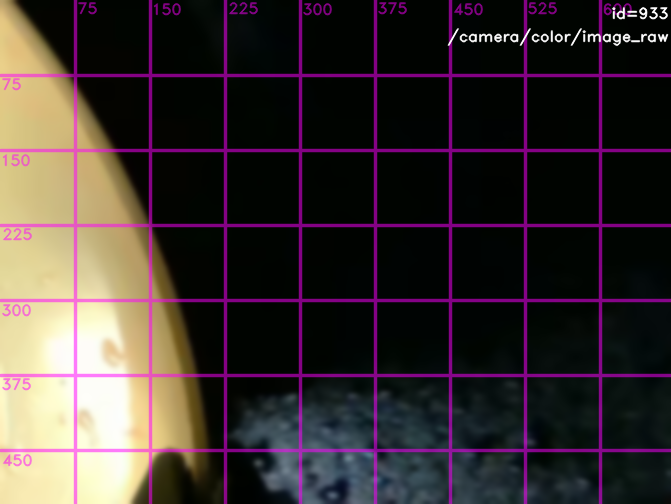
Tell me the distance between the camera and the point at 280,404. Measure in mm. 110 mm
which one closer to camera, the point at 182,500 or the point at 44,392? The point at 182,500
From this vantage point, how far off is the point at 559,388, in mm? 108 mm
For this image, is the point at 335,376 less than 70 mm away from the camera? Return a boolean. False
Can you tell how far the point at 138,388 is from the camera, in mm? 113 mm
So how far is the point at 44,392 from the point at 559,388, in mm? 77 mm
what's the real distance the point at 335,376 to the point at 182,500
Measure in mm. 36 mm
